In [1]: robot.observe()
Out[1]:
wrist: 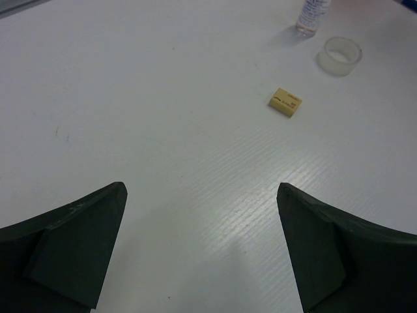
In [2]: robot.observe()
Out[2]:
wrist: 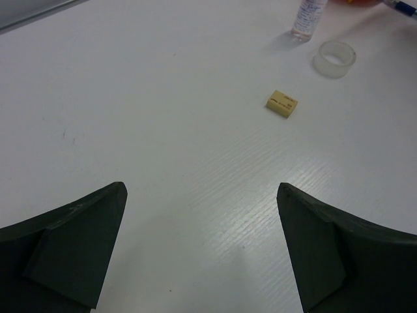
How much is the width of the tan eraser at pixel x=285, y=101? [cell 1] 1.3 inches.
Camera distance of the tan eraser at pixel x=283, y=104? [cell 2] 12.1 inches.
